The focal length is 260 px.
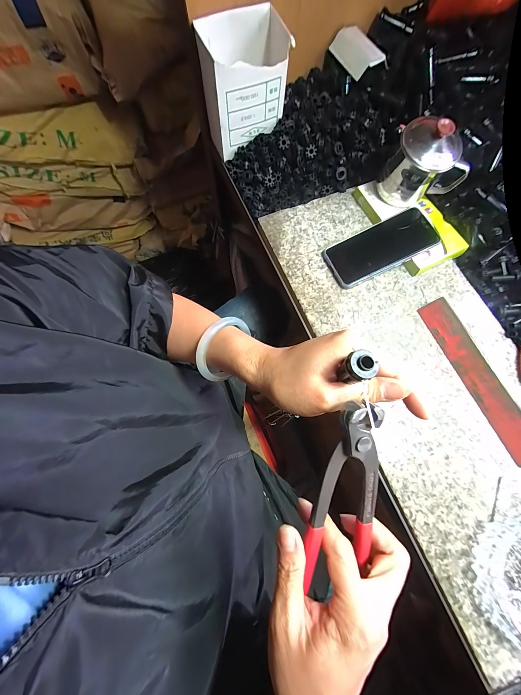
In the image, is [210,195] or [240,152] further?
[210,195]

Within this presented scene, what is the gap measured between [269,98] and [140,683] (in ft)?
2.176

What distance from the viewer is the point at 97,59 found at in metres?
0.615

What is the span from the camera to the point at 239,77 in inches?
14.53

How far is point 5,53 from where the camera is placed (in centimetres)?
56.7

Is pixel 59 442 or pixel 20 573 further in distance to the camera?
pixel 59 442

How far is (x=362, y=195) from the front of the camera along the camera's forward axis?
17.13 inches

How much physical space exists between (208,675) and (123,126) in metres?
1.173

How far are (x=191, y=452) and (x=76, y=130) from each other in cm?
100.0

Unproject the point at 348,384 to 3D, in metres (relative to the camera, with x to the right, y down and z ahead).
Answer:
(0.061, 0.025, 0.179)

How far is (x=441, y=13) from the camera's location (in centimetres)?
40.6

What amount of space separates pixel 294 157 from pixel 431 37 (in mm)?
275

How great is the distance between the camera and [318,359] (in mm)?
182

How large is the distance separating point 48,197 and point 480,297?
128.5cm

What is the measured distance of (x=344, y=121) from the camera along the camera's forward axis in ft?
1.400

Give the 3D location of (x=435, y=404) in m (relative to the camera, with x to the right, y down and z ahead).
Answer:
(0.234, 0.076, 0.347)

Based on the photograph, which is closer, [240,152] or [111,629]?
[111,629]

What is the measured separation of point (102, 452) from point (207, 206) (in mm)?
1260

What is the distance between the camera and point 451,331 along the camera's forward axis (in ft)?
1.181

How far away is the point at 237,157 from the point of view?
0.470m

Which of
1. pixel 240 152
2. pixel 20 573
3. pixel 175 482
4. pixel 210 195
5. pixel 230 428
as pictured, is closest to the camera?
pixel 20 573

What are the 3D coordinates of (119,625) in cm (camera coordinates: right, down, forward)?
(-9.1, 17.9, 16.8)

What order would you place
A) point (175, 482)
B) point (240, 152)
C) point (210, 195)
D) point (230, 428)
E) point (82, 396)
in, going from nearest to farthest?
point (82, 396), point (175, 482), point (230, 428), point (240, 152), point (210, 195)
